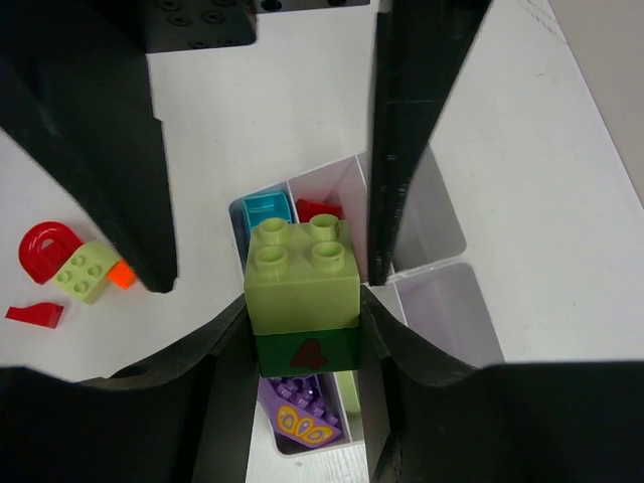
The image puts the lime brick at (303, 279) at a depth of 10.8 cm.
For the lime brick at (303, 279), the width is 3.1 cm.
